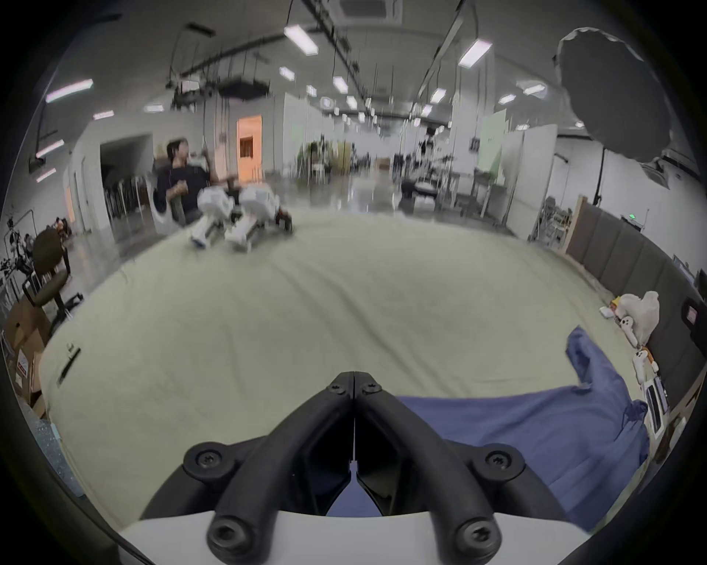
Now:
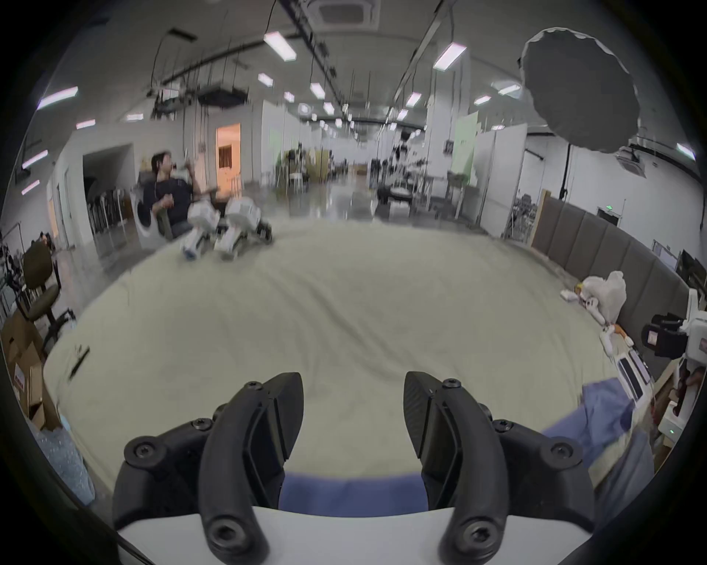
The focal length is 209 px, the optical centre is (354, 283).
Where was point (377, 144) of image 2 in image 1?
[400, 139]
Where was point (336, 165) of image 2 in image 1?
[359, 158]
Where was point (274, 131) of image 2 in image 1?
[296, 124]
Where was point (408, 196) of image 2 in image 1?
[433, 191]
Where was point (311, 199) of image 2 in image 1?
[333, 190]
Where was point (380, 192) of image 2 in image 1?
[404, 186]
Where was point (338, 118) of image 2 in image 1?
[361, 112]
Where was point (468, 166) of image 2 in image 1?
[496, 164]
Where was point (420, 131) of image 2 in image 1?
[443, 128]
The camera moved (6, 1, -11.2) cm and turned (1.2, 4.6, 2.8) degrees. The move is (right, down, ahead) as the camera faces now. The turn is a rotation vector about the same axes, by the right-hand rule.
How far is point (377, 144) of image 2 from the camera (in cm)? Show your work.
Match in image 1: (400, 139)
Lens distortion: too large to triangulate
Depth by eye ≈ 577.0 cm
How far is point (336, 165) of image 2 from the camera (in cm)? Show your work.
Match in image 1: (359, 158)
Lens distortion: too large to triangulate
Depth by eye ≈ 607.4 cm
